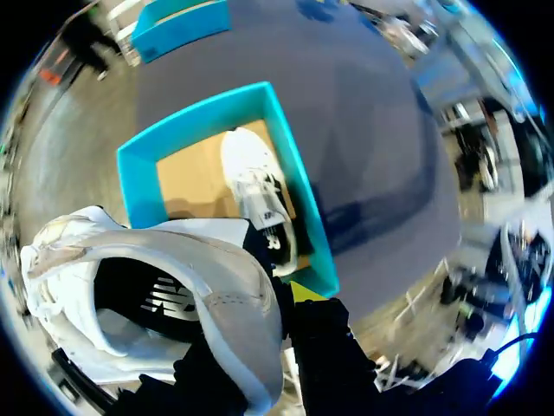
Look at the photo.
* **the open teal cardboard shoebox at pixel [139, 161] observed depth (meters):** 0.294
* **the spot at pixel [391, 139] z-depth (meters):** 0.415
* **distance from camera to the spot at pixel [293, 190] (meters):** 0.345
* **the spot at pixel [132, 178] camera range (meters):** 0.265
* **distance the spot at pixel [335, 250] to the open teal cardboard shoebox at pixel [139, 161] (meters):** 0.484
* **Euclidean distance the spot at pixel [132, 178] to the spot at pixel [255, 79] (meters):** 0.372
